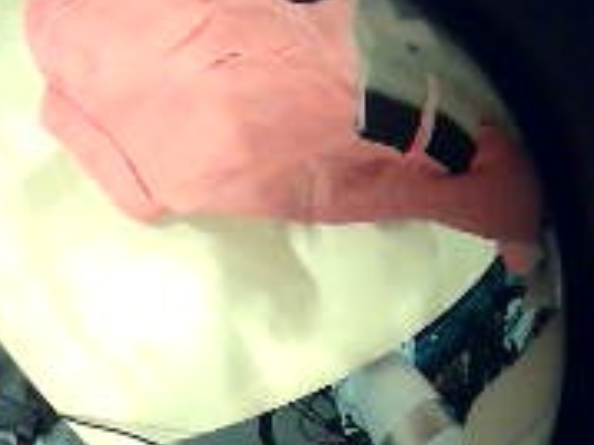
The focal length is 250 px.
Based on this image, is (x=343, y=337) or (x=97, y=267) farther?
(x=343, y=337)

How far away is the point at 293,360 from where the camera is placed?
0.26 m

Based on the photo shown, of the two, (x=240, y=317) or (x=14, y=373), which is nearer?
(x=240, y=317)

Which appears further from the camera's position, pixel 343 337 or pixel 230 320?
pixel 343 337

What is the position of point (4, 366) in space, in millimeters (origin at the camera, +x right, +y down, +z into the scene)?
(-1576, 736, 548)

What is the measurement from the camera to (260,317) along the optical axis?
0.815ft

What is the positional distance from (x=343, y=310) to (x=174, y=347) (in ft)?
0.60

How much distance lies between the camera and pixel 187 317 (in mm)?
223

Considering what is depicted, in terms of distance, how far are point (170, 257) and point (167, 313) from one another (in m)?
0.06

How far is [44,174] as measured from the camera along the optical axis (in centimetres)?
17.4

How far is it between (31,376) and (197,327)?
0.26 meters

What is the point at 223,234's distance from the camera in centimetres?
23.4

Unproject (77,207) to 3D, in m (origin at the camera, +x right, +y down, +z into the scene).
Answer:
(-0.195, -0.033, 0.186)

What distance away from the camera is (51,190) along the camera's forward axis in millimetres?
176

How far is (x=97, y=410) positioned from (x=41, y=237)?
245mm

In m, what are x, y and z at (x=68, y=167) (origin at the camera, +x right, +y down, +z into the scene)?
(-0.198, -0.076, 0.184)

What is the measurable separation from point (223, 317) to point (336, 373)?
0.500 ft

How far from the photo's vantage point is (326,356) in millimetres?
277

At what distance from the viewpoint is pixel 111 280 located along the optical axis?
0.20 m

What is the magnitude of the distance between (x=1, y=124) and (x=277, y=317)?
1.209 feet

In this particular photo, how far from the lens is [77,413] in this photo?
170mm
